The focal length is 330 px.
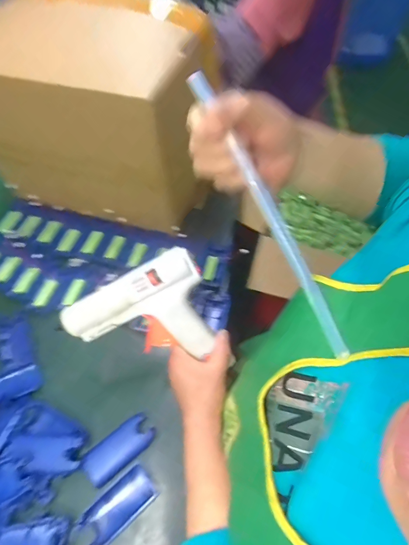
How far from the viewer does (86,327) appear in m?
0.394

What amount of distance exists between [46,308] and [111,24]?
48.9cm

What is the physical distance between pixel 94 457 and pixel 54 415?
86 millimetres

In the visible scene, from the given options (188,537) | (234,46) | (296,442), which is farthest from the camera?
(234,46)

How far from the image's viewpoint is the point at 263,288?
0.758 m

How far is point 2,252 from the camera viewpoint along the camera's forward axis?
2.001 feet

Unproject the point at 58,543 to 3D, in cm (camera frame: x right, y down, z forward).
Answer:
(-16.5, 30.6, 37.3)

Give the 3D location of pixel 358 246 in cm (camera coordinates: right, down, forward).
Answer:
(37.7, -6.3, 81.3)

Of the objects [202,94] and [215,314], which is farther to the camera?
[215,314]

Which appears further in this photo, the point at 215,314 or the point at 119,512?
the point at 215,314

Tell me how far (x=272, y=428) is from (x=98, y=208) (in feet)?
1.540

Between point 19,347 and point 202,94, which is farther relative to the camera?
point 19,347

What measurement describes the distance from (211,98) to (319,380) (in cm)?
25.4

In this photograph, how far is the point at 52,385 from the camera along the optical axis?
1.553 feet

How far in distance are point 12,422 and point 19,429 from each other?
15 millimetres

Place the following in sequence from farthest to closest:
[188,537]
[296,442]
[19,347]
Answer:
1. [19,347]
2. [188,537]
3. [296,442]

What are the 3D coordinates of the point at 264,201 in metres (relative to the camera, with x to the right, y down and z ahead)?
(0.050, -0.059, 0.275)

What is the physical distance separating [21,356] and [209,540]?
1.176 feet

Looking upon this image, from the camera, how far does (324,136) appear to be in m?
0.357

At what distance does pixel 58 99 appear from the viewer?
43.6 cm

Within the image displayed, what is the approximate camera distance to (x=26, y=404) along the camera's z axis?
463mm

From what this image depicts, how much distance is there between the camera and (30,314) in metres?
0.534

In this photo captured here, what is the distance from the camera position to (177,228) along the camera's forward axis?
567 millimetres
